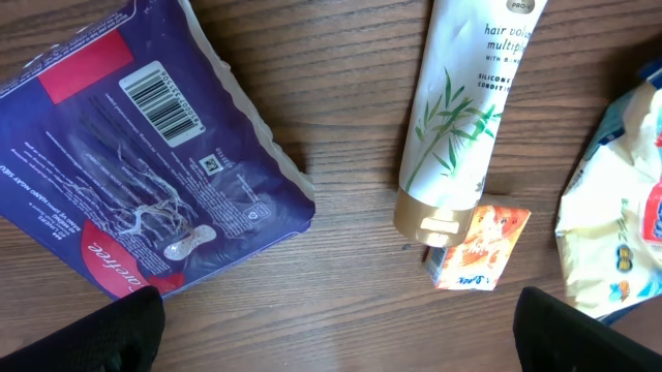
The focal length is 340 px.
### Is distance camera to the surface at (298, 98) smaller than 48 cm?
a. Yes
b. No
a

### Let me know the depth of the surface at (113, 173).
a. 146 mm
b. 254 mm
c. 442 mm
a

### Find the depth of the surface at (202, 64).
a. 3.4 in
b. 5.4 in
b

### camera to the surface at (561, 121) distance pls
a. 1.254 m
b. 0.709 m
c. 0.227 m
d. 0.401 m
c

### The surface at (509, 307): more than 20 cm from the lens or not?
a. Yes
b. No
a

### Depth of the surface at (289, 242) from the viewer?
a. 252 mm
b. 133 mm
a

